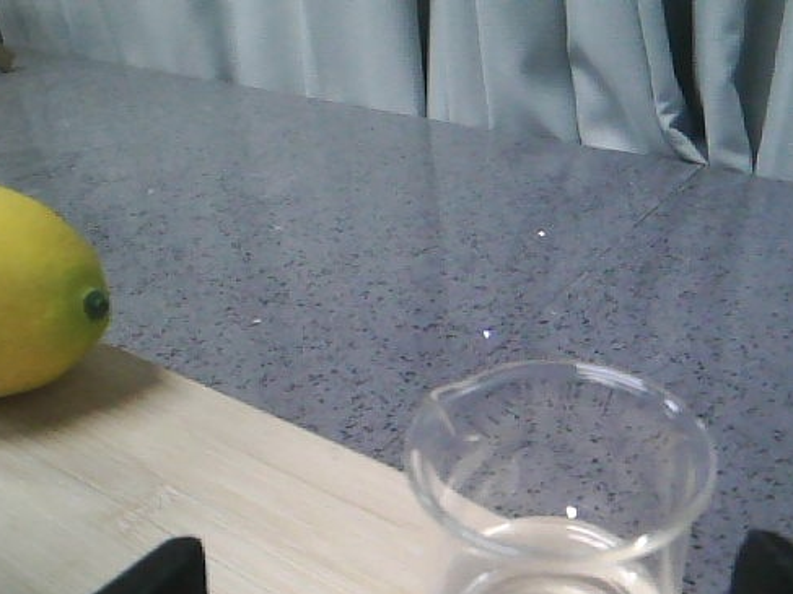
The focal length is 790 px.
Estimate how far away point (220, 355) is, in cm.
29.9
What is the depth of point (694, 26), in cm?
43.4
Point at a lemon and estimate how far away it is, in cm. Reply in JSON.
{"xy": [31, 297], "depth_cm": 21.2}
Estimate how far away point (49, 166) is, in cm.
47.9
